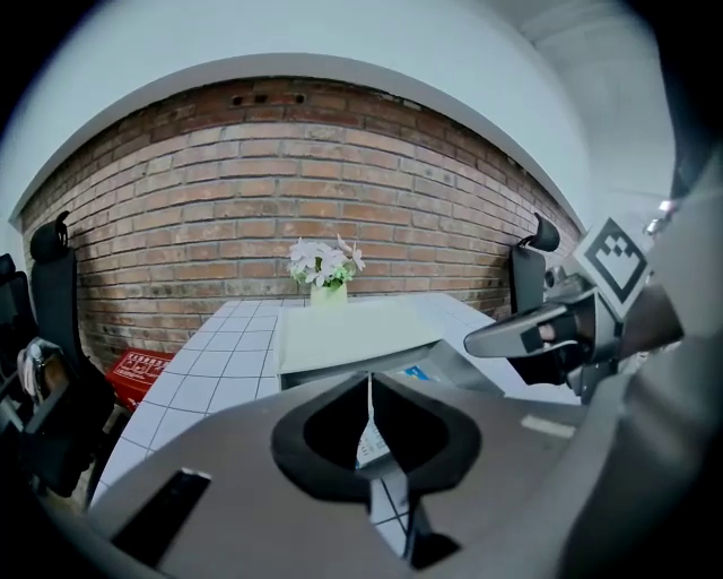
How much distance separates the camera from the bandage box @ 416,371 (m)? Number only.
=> 0.229
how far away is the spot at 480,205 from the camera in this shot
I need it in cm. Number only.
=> 61.3
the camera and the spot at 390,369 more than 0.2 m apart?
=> Yes
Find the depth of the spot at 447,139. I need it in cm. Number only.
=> 48.5
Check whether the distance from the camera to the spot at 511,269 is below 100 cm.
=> Yes
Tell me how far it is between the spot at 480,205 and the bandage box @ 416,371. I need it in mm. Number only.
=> 755
